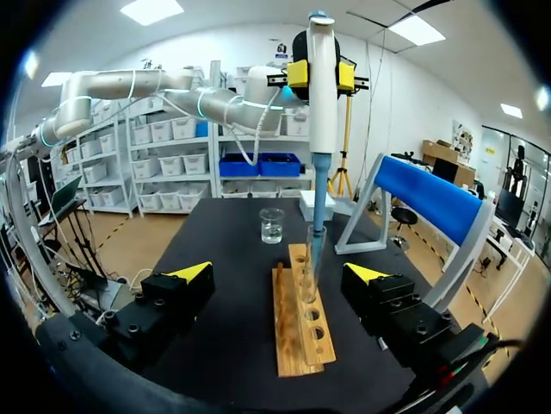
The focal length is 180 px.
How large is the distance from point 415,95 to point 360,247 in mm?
3307

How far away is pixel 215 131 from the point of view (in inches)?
66.30

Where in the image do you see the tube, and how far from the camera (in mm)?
(312, 263), 202 mm

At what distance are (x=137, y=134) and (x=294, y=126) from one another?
1898mm

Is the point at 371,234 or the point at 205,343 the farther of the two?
the point at 371,234

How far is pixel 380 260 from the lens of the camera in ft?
1.383

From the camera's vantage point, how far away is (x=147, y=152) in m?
2.065

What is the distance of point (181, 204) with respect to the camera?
6.374 feet

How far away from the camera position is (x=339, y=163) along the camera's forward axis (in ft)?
7.961

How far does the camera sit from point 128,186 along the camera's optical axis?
1986 mm

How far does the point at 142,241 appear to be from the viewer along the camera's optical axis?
1.538m

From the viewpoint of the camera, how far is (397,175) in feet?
0.992

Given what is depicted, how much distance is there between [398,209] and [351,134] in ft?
4.048

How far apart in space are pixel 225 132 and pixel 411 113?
2927 mm

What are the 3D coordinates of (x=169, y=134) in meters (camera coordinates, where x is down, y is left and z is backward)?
(-0.738, 1.215, -1.642)

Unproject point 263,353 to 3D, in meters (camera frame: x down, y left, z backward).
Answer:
(0.241, 0.026, -0.215)

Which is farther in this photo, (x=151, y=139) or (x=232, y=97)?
(x=151, y=139)
